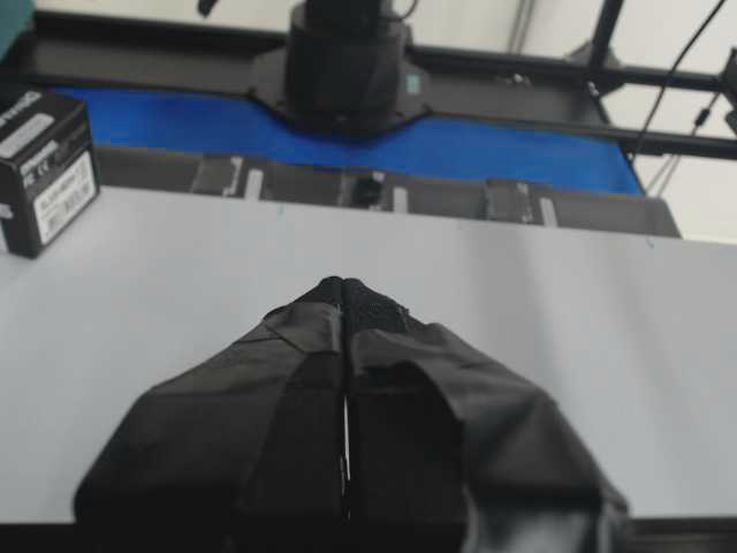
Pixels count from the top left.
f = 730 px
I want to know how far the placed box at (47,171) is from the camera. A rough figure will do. From where the picture was taken, the placed box at (47,171) is about 333 mm away.
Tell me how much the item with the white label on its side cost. I can't tell its price from the photo.
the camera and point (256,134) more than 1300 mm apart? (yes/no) No.
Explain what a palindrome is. A palindrome is a word or phrase that reads the same forwards and backwards, such as "level".
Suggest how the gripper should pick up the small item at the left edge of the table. Grip opposite sides gently, without crushing
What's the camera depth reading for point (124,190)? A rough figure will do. Seen from the camera, point (124,190) lies at a depth of 391 mm.
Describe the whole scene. A gripper with two dark, wrapped fingers points across a white tabletop. A small black box with a white label sits at the left, and the rest of the tabletop is mostly empty. Behind it are a strip of bright blue, dark metal framing and a black cylindrical base, all slightly blurred.
